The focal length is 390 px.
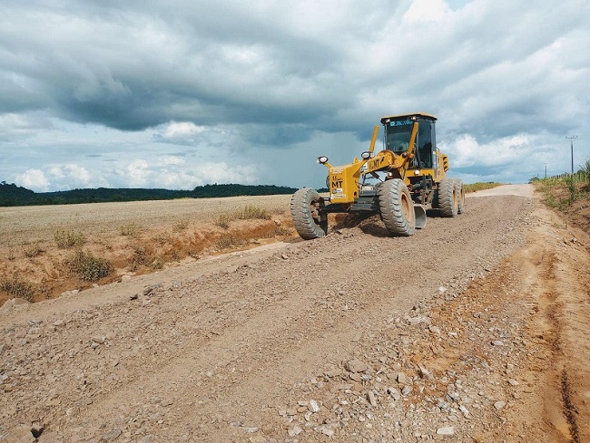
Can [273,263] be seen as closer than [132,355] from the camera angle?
No

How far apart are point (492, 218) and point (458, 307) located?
31.7 feet

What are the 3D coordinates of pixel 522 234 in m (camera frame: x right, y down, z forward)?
(6.02, 0.34, 10.41)

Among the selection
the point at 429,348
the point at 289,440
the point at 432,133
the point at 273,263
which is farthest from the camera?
the point at 432,133

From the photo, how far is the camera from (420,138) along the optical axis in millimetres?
13477

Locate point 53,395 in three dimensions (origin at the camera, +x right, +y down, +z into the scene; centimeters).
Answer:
(-243, 175, 395)

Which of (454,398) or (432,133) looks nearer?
(454,398)

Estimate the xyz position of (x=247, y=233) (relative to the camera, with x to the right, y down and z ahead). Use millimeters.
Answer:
(-2216, 549, 18281)

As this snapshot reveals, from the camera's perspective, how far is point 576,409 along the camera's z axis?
3.18m

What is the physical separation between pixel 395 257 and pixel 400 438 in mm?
5407

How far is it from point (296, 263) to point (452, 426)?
5.59 meters

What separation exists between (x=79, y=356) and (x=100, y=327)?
30.9 inches

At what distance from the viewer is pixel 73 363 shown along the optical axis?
15.0 ft

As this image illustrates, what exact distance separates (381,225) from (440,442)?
9.28 metres

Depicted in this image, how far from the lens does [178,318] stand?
5637 mm

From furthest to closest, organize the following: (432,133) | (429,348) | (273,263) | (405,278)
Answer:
1. (432,133)
2. (273,263)
3. (405,278)
4. (429,348)

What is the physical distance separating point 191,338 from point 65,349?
153 centimetres

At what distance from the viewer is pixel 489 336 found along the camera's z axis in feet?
15.0

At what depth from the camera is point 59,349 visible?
4.88 metres

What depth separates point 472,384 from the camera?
364cm

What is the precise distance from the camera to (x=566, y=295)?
5777mm

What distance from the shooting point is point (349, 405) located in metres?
3.44

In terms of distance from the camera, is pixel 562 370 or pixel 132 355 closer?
pixel 562 370
